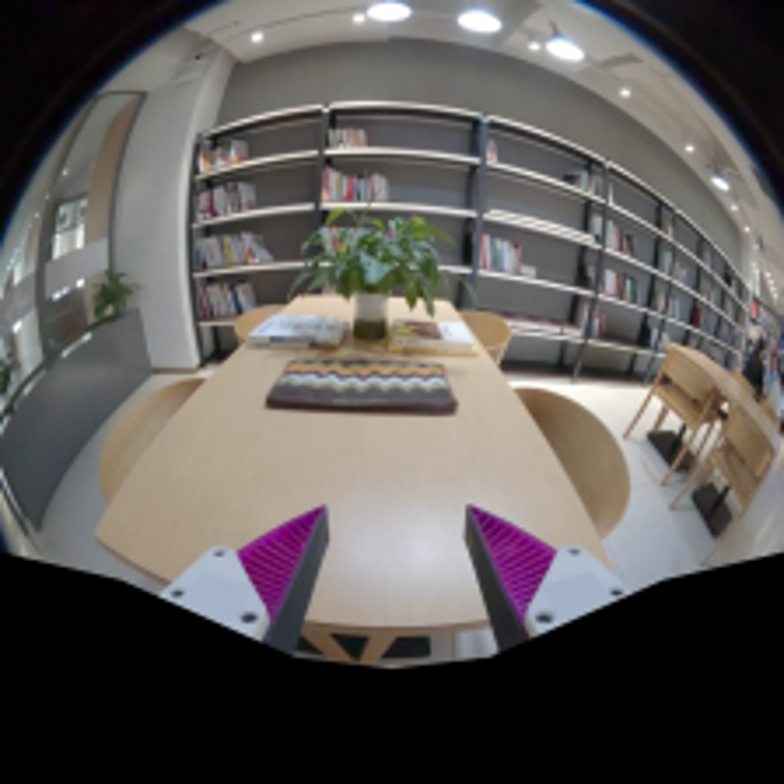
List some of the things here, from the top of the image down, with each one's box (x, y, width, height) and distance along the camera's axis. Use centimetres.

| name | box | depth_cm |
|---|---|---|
| green potted plant | [290, 203, 162, 137] | 61.3 |
| wooden chair | [234, 304, 53, 39] | 108.8 |
| wooden chair | [458, 308, 53, 56] | 115.4 |
| book | [248, 315, 98, 31] | 79.2 |
| book | [388, 318, 88, 39] | 78.0 |
| wooden table | [94, 346, 518, 319] | 38.8 |
| book | [266, 357, 192, 56] | 58.4 |
| wooden chair | [514, 388, 116, 151] | 50.2 |

